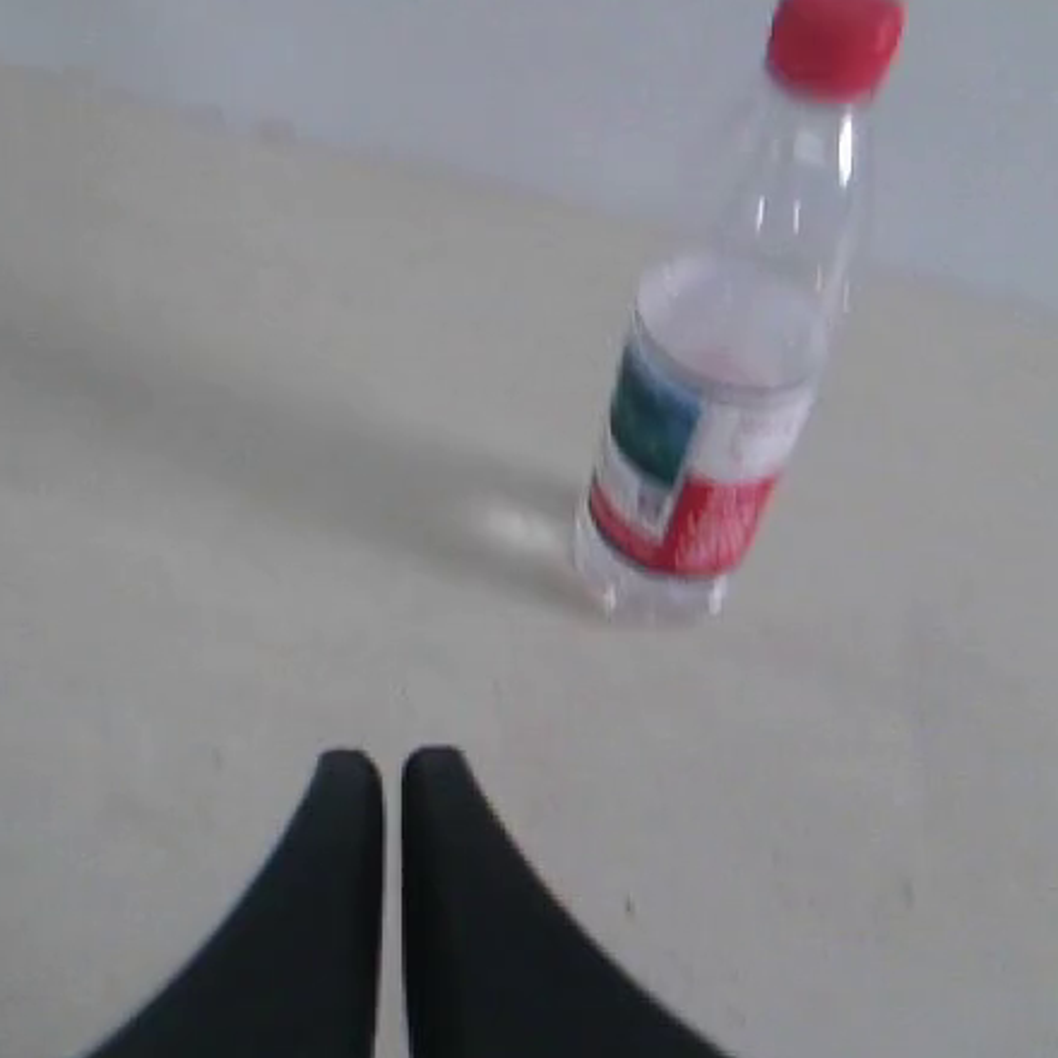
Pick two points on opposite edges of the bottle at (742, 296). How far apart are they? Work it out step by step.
Actual span ≈ 6.1 cm
Opposite edges: (656, 269), (836, 327)
Span in the image = √((836 - 656)² + (327 - 269)²) = 189 px
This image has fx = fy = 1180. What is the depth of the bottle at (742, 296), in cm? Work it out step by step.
Depth = focal length · actual span / span in the image = 1180 · 6.1 / 189 = 38.1 cm
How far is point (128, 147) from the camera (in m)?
0.64
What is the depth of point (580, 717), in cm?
44.6
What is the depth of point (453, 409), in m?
0.54
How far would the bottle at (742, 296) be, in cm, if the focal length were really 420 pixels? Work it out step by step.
Depth = focal length · actual span / span in the image = 420 · 6.1 / 189 = 13.6 cm
